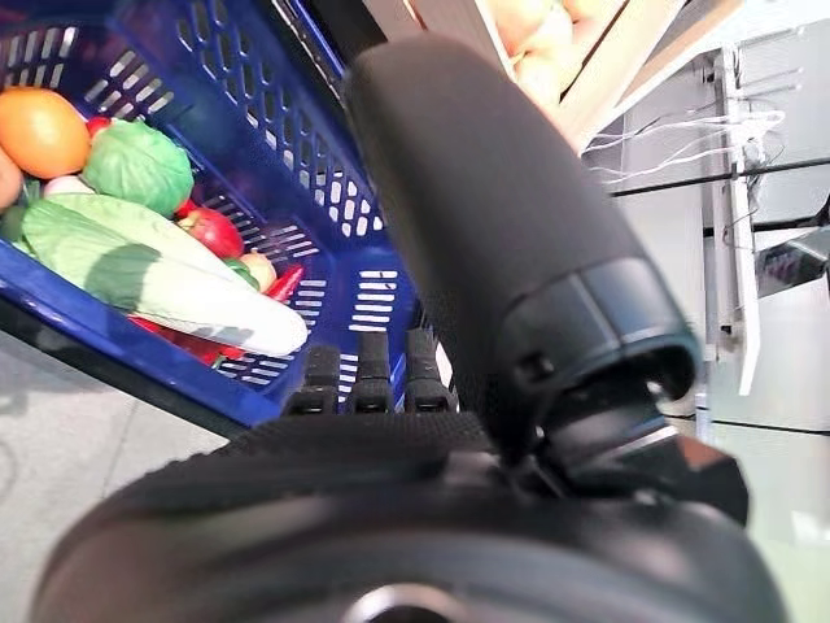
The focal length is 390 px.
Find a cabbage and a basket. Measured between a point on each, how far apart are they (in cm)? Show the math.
Cabbage: at (136, 165), depth ~ 38.7 cm
Basket: at (209, 72), depth ~ 37.5 cm
Difference across the image ~ 11.5 cm
Depth difference = 38.7 - 37.5 = 1.2 cm
Total distance = sqrt(difference across the image**2 + depth difference**2) = sqrt(11.5**2 + 1.2**2) = 11.6 cm
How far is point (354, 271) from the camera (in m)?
0.529
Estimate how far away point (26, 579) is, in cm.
41.5
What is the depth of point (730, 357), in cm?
124.6
